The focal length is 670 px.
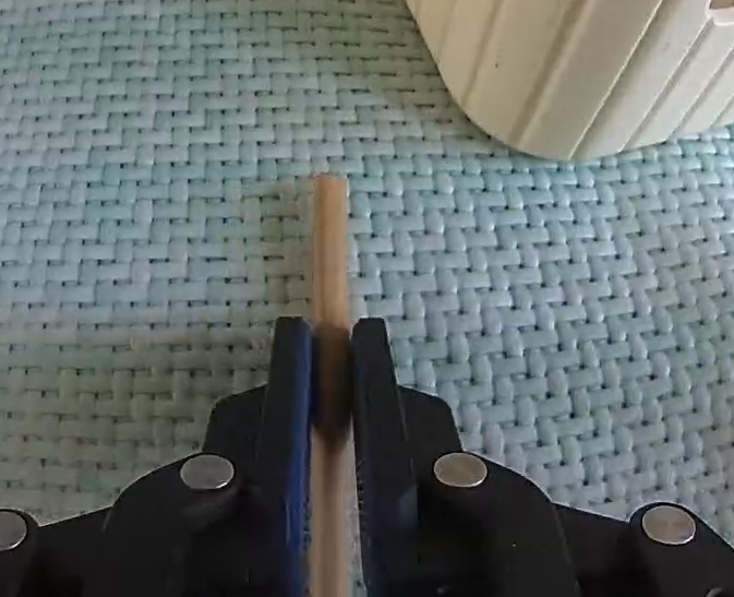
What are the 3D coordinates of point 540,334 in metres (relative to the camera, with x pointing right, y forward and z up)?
(0.036, 0.138, -0.008)

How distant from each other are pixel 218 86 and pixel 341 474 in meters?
0.09

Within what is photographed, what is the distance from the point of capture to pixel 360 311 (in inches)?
5.39

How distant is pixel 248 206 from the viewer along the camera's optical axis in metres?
0.14

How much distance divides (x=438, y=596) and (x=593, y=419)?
72mm

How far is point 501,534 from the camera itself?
0.07 m

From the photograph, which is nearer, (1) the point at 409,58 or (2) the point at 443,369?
(2) the point at 443,369

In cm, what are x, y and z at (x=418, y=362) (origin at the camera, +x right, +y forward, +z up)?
(1.0, 13.4, -1.3)

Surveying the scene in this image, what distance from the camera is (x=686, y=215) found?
15.1 cm

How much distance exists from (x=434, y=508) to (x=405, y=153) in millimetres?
92

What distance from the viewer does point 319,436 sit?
0.12m

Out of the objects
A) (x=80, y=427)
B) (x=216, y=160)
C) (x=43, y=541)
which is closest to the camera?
(x=43, y=541)

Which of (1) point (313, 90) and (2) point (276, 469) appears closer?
(2) point (276, 469)

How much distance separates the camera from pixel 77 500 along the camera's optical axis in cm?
11.7

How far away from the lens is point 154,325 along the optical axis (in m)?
0.13

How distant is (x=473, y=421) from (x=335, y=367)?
0.03m

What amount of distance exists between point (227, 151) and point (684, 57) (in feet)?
0.33

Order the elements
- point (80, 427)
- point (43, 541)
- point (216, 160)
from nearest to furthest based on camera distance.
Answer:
point (43, 541)
point (80, 427)
point (216, 160)

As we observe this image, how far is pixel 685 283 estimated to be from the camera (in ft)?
0.47

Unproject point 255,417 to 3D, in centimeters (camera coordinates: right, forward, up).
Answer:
(-1.6, 9.5, -1.7)

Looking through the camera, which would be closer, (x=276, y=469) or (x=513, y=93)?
(x=276, y=469)

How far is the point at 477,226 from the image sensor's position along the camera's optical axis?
0.15 m

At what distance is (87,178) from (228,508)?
3.67 inches
